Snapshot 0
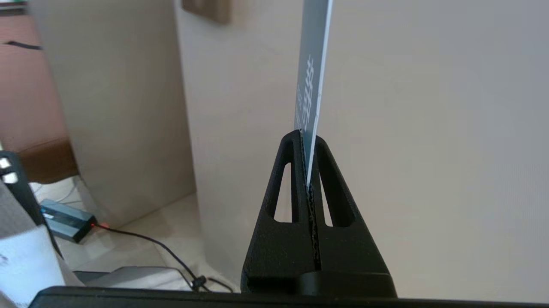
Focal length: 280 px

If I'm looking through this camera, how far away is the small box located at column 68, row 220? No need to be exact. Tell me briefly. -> It's 96 centimeters away.
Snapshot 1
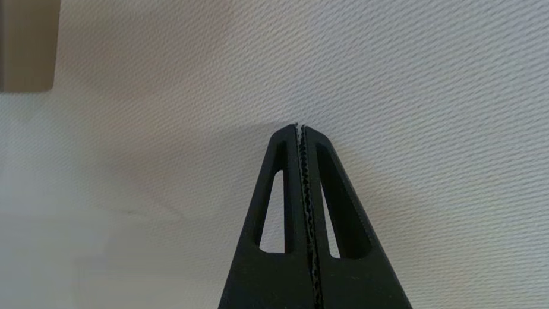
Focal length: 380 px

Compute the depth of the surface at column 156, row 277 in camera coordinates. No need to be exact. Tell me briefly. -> Close to 27 centimeters.
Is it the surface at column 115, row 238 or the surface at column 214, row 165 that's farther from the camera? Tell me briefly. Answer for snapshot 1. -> The surface at column 115, row 238 is more distant.
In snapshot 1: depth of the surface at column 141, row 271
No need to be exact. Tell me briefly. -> Roughly 27 centimeters from the viewpoint.
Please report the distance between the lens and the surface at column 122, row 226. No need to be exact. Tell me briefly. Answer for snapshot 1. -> Depth: 26 centimeters.
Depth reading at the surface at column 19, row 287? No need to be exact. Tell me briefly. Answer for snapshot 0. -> The camera is 22 centimeters from the surface at column 19, row 287.
